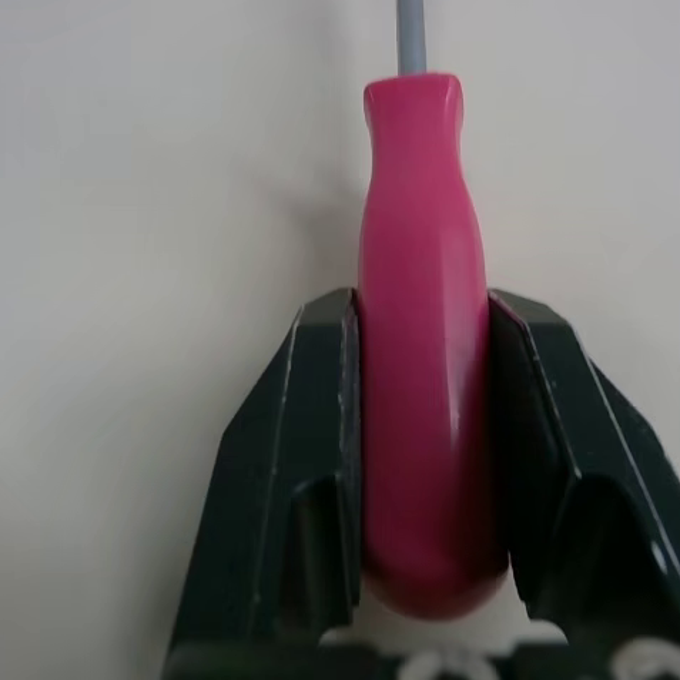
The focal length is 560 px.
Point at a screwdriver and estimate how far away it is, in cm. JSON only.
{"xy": [435, 552], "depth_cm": 6.6}
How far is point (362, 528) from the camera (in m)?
0.069
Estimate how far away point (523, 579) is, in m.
0.065
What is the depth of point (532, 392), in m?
0.063
